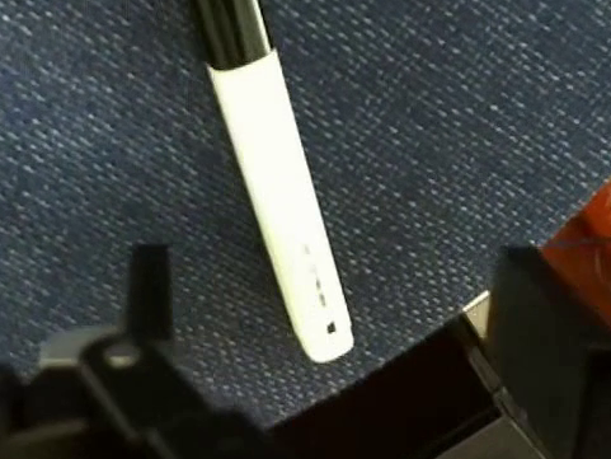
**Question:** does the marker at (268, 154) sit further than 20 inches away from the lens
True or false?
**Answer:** False.

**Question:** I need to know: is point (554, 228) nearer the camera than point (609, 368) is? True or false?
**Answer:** False.

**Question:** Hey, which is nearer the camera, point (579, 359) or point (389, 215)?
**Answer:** Point (579, 359).

